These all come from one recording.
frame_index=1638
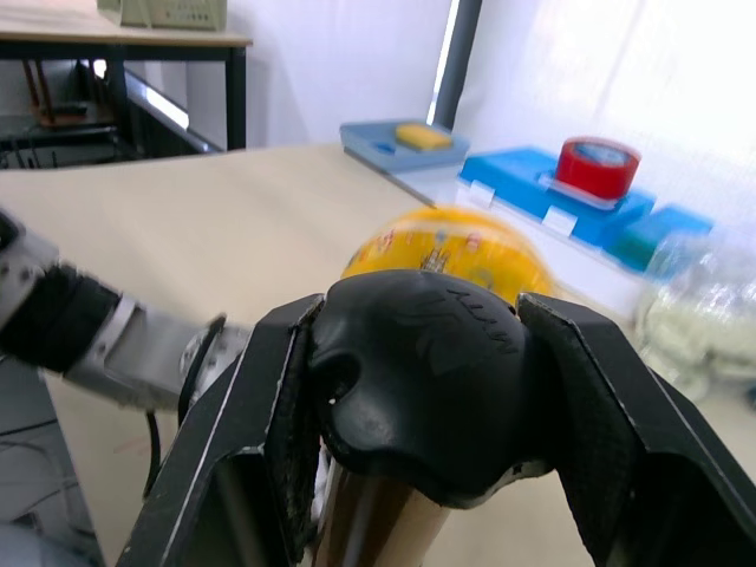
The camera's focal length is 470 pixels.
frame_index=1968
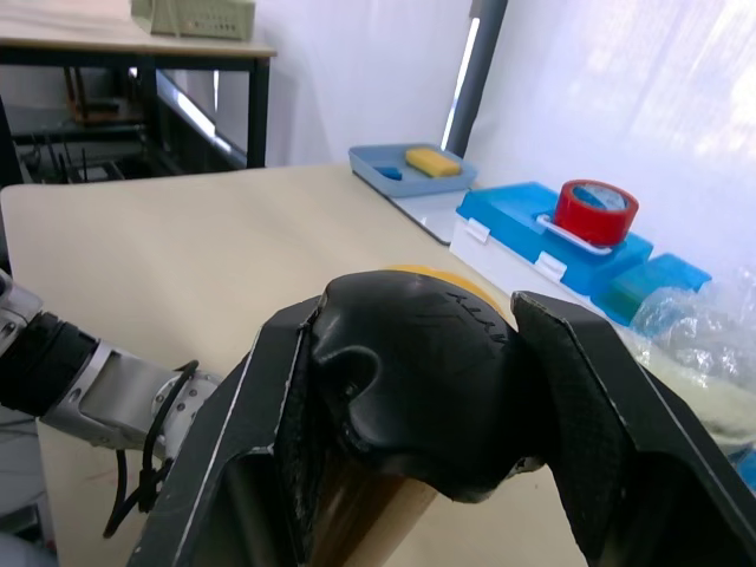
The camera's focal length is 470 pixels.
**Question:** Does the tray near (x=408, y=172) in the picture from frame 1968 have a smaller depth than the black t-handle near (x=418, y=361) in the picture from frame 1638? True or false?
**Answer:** false

